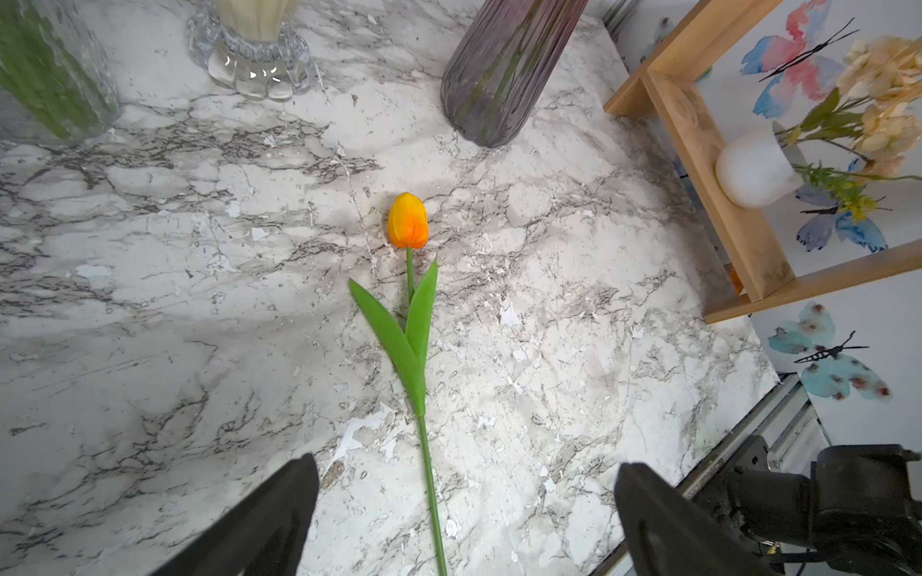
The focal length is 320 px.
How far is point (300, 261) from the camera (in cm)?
24.8
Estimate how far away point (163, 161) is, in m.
0.229
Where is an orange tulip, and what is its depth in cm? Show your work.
Location: (408, 224)
Edge pixels: (388, 220), (427, 220)
Size in pixels = 427 - 388 = 39 px
True size ≈ 3.1 cm
Distance = focal length · true size / size in pixels = 320 · 3.1 / 39 = 25.4 cm
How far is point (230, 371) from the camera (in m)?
0.207
